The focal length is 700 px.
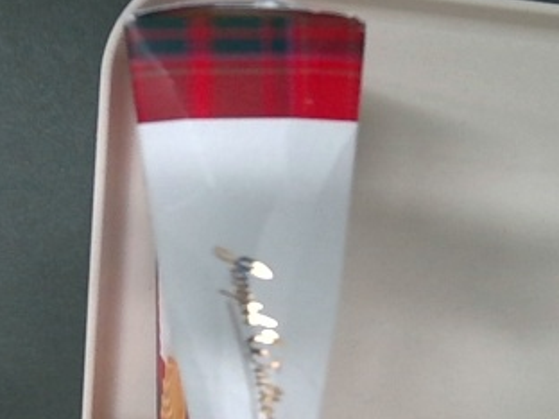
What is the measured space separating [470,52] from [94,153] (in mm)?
121

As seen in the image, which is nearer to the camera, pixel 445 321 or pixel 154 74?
pixel 154 74

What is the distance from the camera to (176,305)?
12.3 centimetres

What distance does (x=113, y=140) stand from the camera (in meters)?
0.214

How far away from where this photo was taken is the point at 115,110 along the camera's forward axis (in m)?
0.213

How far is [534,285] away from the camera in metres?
0.234

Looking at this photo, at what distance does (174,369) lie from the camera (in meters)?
0.137

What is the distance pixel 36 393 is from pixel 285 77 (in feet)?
0.523

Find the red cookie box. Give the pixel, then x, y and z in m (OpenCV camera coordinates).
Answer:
[244, 294], at (-0.006, 0.015, 0.120)

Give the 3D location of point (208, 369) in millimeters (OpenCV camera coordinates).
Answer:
(-13, 29, 121)

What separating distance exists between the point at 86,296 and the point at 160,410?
0.186 ft

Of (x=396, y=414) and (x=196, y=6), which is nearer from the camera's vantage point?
(x=196, y=6)

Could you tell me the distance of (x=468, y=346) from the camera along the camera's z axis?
9.20 inches

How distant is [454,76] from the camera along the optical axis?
22.4 cm

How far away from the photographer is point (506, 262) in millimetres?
232

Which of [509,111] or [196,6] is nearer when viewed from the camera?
[196,6]

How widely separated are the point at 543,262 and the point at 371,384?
70mm

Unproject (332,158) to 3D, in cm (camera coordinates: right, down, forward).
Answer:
(0.9, -0.9, 12.3)
